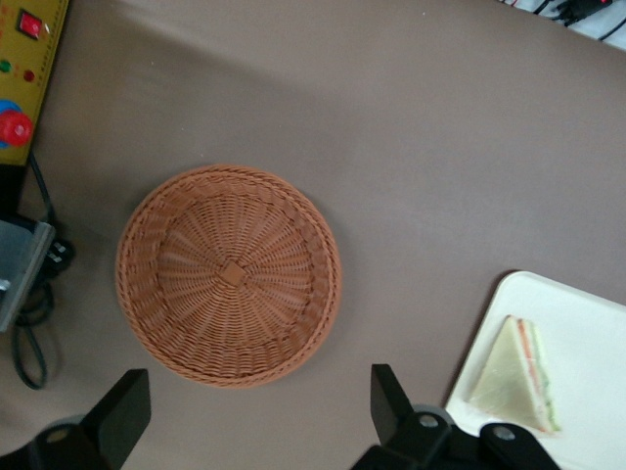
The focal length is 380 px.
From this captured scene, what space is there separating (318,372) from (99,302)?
334 millimetres

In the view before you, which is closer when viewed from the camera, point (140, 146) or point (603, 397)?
point (140, 146)

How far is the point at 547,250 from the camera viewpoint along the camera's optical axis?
1.744ft

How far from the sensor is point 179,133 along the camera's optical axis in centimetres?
51.6

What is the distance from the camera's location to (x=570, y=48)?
0.499m

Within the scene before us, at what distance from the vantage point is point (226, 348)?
54.4 cm

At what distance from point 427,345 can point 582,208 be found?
0.944ft

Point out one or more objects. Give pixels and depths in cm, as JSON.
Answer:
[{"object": "sandwich", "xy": [517, 377], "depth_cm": 52.9}, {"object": "cream tray", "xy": [587, 322], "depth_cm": 54.3}, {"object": "round reddish-brown basket", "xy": [230, 274], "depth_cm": 52.2}]

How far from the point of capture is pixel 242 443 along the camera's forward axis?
572mm

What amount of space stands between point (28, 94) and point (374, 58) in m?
0.440

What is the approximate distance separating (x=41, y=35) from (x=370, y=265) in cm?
50.4

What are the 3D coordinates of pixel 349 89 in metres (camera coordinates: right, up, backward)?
(0.045, 0.202, -0.508)

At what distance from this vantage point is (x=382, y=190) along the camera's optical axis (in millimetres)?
523

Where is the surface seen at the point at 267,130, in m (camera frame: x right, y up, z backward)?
(-0.065, 0.148, -0.515)

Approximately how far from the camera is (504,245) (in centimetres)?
53.1

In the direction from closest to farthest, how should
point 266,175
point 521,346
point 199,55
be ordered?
1. point 266,175
2. point 199,55
3. point 521,346

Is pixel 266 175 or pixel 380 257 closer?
pixel 266 175

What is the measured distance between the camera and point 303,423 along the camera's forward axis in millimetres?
567
